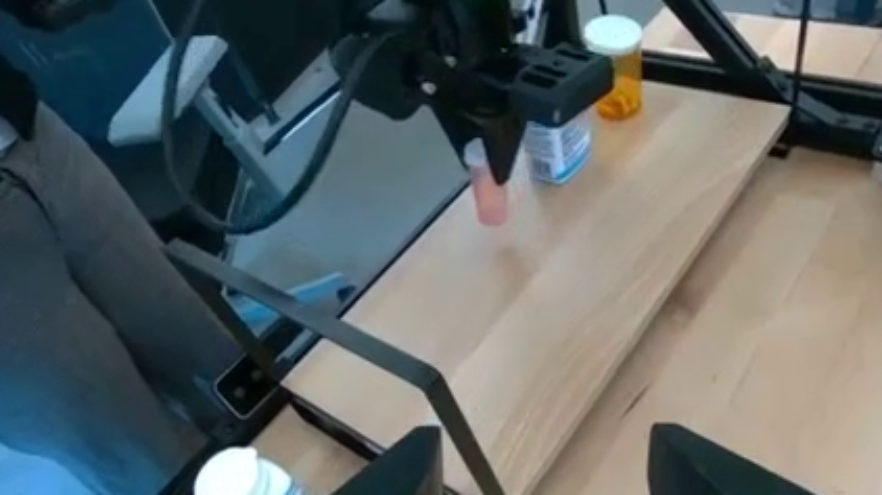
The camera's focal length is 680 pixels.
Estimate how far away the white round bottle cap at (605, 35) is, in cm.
53.9
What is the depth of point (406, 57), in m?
0.36
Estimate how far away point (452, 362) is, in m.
0.45
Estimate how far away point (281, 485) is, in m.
0.40
